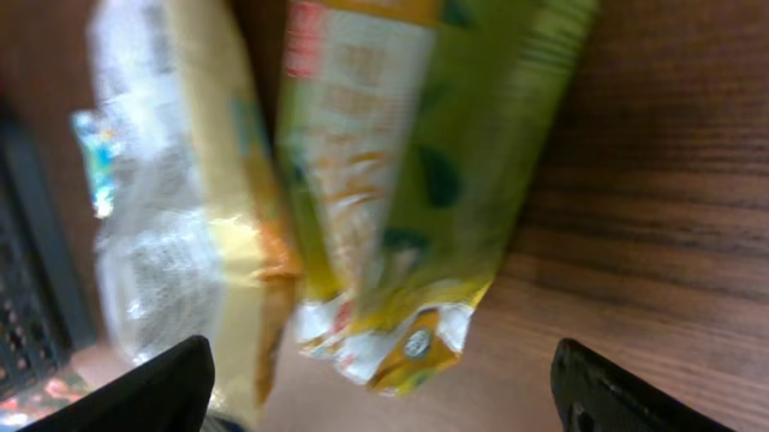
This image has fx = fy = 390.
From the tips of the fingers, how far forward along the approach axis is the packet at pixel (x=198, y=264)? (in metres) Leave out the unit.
0.077
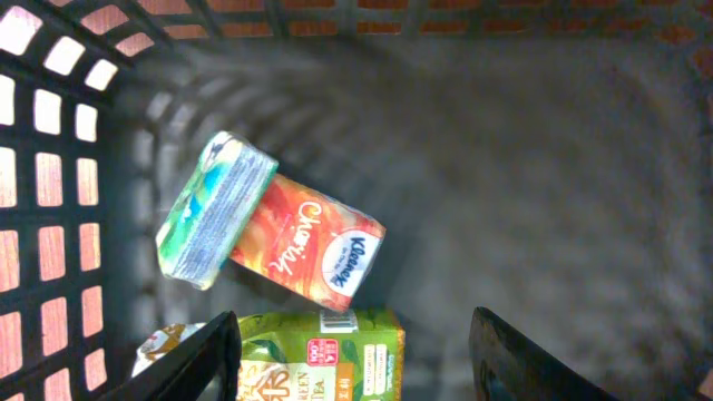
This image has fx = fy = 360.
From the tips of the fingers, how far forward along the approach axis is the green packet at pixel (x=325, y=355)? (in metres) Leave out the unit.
0.054
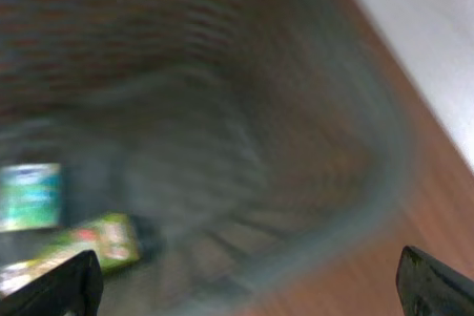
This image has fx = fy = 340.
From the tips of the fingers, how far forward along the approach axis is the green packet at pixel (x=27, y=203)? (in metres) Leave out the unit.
0.263
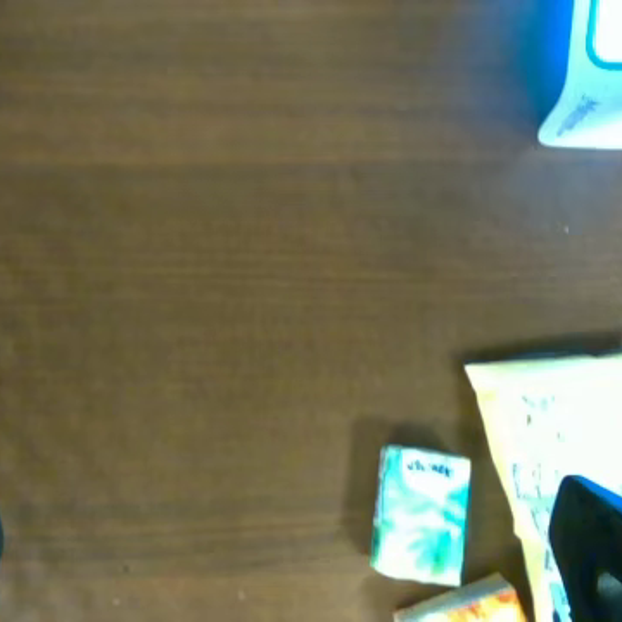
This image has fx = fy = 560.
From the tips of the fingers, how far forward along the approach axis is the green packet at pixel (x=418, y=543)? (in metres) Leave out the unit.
0.171
